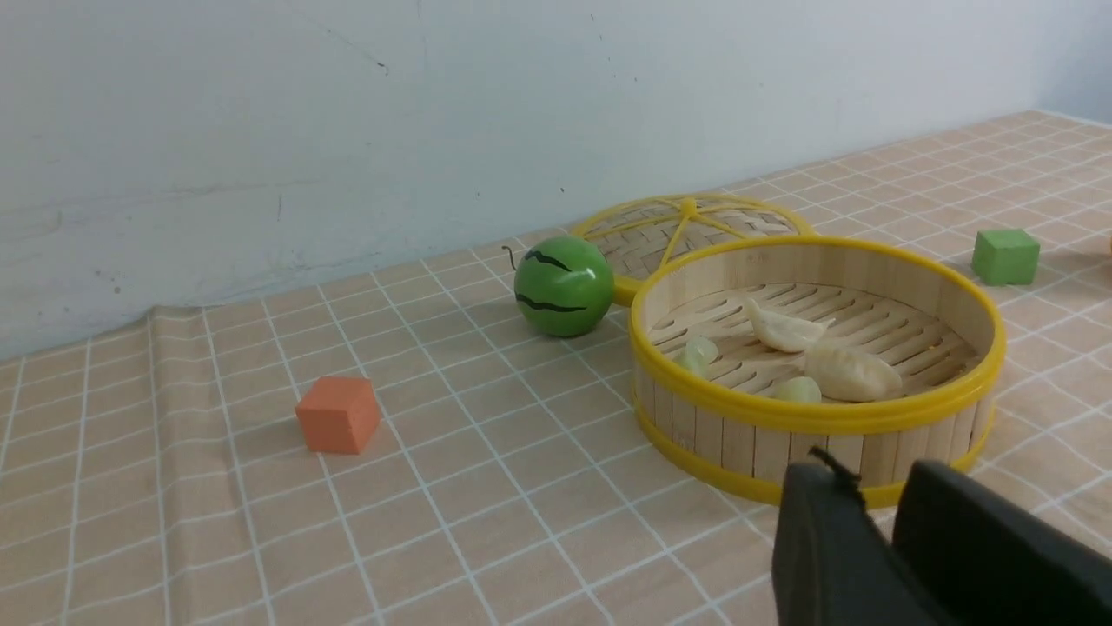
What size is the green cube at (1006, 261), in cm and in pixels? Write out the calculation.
Actual size ≈ 4.2 cm
Opposite edges: (1006, 229), (1006, 283)
Size in pixels = 283 − 229 = 54 px
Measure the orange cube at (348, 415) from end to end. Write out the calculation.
Actual size ≈ 5.4 cm
Opposite edges: (295, 412), (380, 417)
Size in pixels = √((380 − 295)² + (417 − 412)²) = 85 px
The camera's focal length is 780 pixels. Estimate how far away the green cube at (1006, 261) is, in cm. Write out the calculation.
Depth = focal length × actual size ÷ size in pixels = 780 × 4.2 ÷ 54 = 60.7 cm
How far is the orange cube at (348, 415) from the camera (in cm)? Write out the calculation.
Depth = focal length × actual size ÷ size in pixels = 780 × 5.4 ÷ 85 = 49.6 cm
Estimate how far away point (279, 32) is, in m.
0.629
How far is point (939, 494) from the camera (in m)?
0.104
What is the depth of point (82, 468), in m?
0.509
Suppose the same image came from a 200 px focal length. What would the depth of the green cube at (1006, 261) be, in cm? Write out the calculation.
Depth = focal length × actual size ÷ size in pixels = 200 × 4.2 ÷ 54 = 15.6 cm
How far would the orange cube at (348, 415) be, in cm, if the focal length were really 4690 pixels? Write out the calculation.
Depth = focal length × actual size ÷ size in pixels = 4690 × 5.4 ÷ 85 = 298.0 cm
